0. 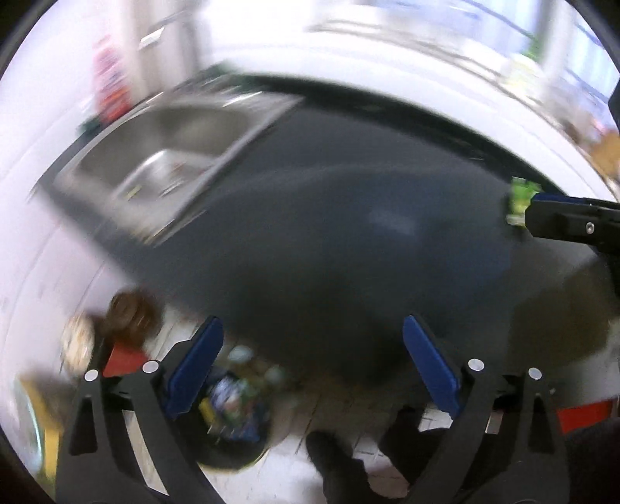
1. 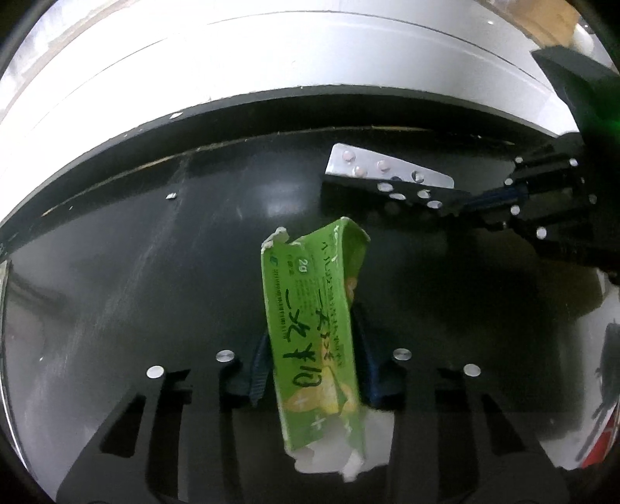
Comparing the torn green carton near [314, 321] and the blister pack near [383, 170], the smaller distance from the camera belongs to the torn green carton.
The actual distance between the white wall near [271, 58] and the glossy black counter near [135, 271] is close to 20.7 centimetres.
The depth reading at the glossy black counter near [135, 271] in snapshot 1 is 15.8 centimetres.
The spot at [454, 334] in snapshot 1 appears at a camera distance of 14.2 centimetres.
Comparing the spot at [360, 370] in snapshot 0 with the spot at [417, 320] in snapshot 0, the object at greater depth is the spot at [360, 370] in snapshot 0.
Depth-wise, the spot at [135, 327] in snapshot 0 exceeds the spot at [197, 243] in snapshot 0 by 46.8 centimetres.
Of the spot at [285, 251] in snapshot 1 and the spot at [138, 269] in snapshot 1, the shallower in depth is the spot at [285, 251] in snapshot 1.
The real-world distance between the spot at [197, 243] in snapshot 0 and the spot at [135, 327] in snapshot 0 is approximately 78.2 centimetres.
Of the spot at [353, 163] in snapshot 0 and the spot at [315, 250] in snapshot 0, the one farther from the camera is the spot at [353, 163] in snapshot 0.
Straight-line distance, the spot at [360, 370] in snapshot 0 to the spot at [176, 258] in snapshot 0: 20.4 centimetres.
